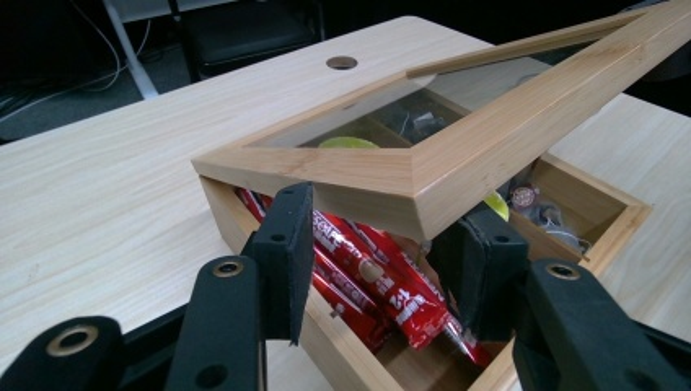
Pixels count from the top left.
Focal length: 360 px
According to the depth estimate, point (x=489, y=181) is 3.7 inches from the camera.
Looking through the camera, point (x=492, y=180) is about 3.7 inches away.
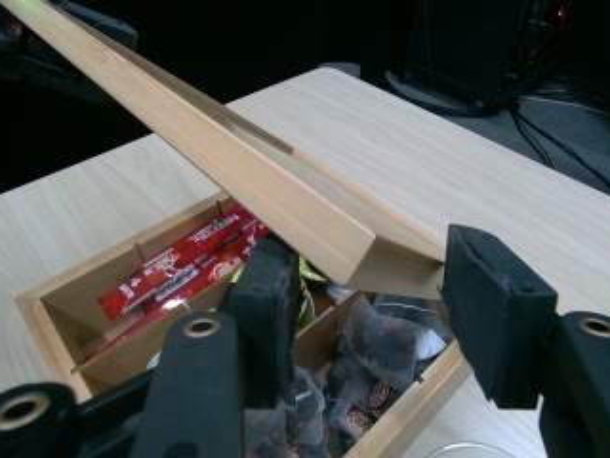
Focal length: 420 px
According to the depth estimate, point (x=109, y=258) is 12.0 inches from the camera.
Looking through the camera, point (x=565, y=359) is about 2.4 inches away.
